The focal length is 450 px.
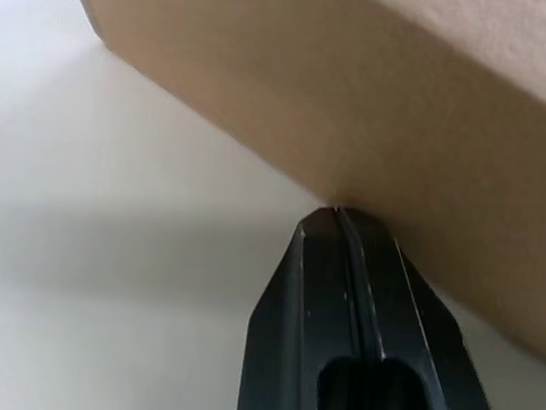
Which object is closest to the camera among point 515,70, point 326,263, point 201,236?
point 515,70

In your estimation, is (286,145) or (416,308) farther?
(286,145)

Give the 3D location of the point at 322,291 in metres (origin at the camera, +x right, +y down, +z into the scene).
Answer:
(0.007, 0.012, 0.064)

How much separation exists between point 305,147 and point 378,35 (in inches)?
1.36

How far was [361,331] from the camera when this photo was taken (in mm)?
61

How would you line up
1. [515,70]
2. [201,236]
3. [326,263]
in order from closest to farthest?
[515,70], [326,263], [201,236]

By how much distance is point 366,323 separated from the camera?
0.06 m

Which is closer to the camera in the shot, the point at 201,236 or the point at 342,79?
the point at 342,79

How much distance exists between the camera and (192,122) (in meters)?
0.11

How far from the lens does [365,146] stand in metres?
0.07

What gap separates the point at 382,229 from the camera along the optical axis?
0.245ft

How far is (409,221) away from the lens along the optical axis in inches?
3.10

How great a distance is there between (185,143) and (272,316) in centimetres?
5.8

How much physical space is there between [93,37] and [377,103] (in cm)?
9.2

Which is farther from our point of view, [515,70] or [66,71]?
[66,71]

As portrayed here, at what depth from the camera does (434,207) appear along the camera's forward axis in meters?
0.07

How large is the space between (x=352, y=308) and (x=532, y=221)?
28 millimetres

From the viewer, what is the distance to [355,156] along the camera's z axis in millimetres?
75

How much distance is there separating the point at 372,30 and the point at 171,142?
68 millimetres

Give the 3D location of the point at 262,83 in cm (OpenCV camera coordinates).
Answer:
(-0.2, -2.1, 7.7)

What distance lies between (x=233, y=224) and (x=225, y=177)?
13 mm

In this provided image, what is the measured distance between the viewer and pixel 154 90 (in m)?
0.12

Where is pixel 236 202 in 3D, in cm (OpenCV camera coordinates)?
(-0.8, -0.1, 10.3)
